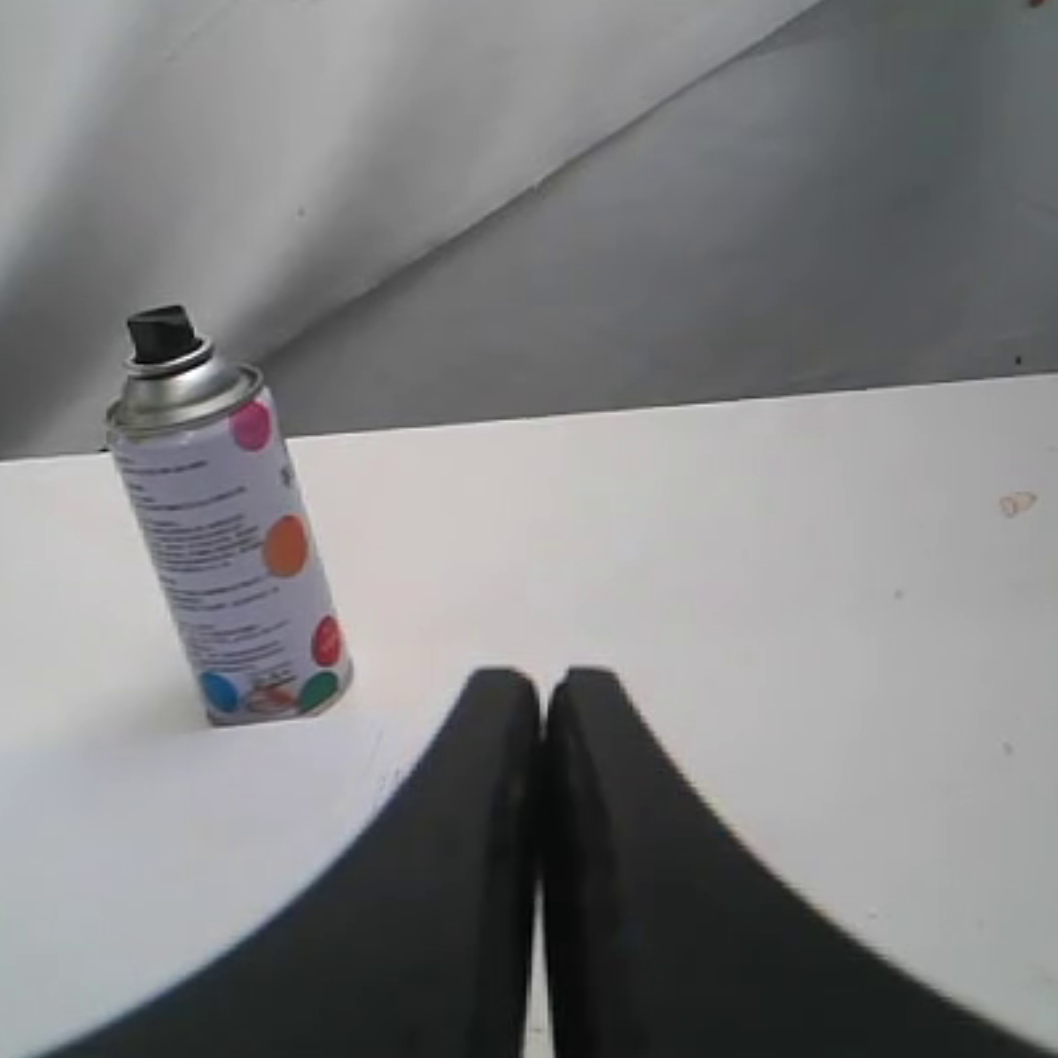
Input: distance from camera to the black nozzle at (163, 333)? Roughly is fine. Write numbers in words.
Output: forty-six centimetres
Input: Estimate the physical length of the spray can at (198, 450) from the picture. Roughly is fine. Write numbers in words.
Output: sixteen centimetres
Input: What does the spray can at (198, 450) measure across? Roughly is fine. Write numbers in words.
Output: six centimetres
Input: How long would a straight line from the black nozzle at (163, 333) to the spray can at (198, 450) be? Roughly is fine. Write numbers in words.
Output: four centimetres
